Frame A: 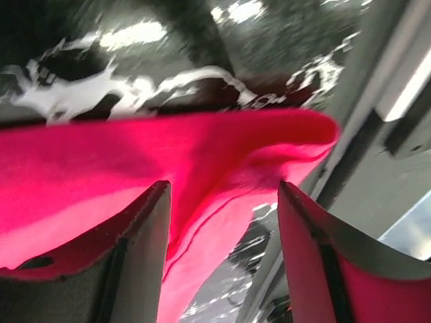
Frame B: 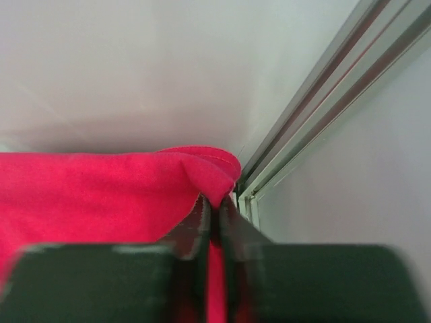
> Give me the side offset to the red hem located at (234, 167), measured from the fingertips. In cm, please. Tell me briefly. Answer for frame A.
I'd say 0.4 centimeters to the right.
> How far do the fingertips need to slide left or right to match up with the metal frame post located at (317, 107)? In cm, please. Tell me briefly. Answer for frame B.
Estimate: 7.1 centimeters to the right.
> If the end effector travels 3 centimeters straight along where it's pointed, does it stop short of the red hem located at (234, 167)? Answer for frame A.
no
